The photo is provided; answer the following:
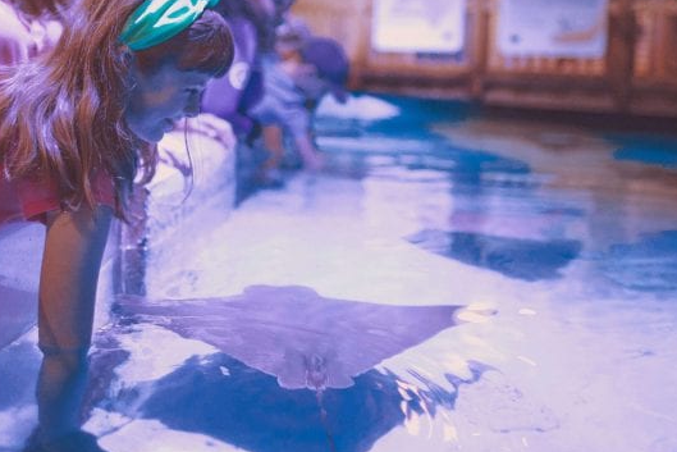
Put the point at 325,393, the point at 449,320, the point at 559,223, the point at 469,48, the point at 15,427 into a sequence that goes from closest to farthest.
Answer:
the point at 15,427 < the point at 325,393 < the point at 449,320 < the point at 559,223 < the point at 469,48

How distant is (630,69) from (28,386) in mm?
8986

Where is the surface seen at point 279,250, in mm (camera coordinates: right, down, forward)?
(-232, 95, 3568)

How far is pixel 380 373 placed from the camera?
2.22 metres

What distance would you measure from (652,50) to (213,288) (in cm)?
798

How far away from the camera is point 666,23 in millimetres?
9564

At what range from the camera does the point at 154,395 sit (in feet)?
6.52

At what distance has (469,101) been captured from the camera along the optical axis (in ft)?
35.0

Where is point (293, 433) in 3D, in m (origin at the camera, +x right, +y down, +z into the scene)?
(-0.09, 0.42, 1.84)

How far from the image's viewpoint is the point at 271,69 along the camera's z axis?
569 cm

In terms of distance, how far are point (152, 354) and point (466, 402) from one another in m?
0.76

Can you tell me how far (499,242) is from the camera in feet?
12.9

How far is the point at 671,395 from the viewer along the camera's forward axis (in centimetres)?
221

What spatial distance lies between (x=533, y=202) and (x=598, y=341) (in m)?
2.50

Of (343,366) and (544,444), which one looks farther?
(343,366)

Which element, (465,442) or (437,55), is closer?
(465,442)

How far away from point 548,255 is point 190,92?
7.51ft

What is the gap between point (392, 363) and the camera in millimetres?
2310

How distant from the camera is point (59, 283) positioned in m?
1.61

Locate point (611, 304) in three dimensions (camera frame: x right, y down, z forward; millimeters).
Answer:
(891, 254, 3033)

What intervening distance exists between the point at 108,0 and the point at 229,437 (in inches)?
34.6

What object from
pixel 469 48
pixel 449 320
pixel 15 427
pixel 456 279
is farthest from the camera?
pixel 469 48

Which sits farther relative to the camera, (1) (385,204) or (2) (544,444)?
(1) (385,204)
